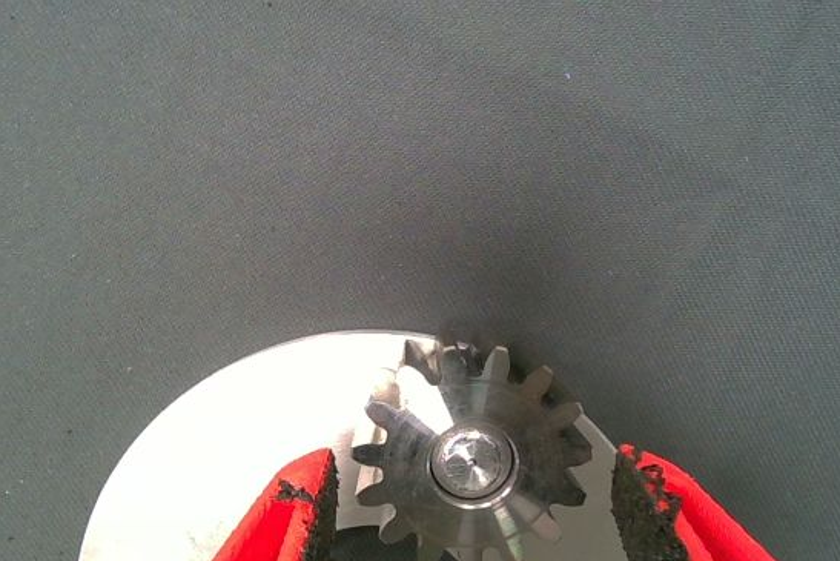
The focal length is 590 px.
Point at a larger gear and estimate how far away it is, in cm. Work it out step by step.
Location: (472, 455)
Edge pixels: (443, 553), (507, 352)
Apparent size = √((507 - 443)² + (553 - 352)²) = 211 px
Real size ≈ 3.4 cm
Distance = focal length × real size / apparent size = 590 × 3.4 / 211 = 9.5 cm
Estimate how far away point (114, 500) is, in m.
0.13
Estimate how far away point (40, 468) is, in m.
0.13
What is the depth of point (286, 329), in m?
0.13
